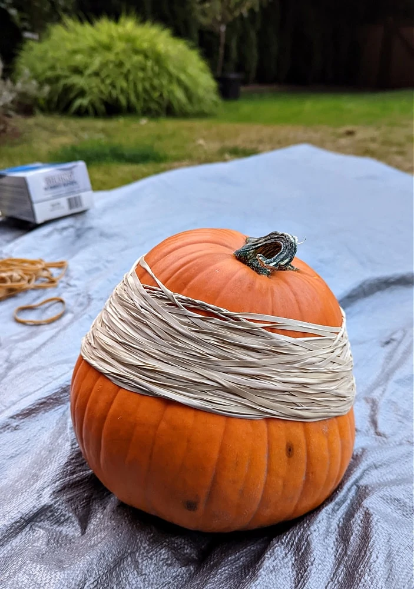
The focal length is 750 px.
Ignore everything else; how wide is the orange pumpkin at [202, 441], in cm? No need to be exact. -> Approx. 25 centimeters.
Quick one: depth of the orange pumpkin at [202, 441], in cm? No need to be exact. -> Approx. 60 centimeters.
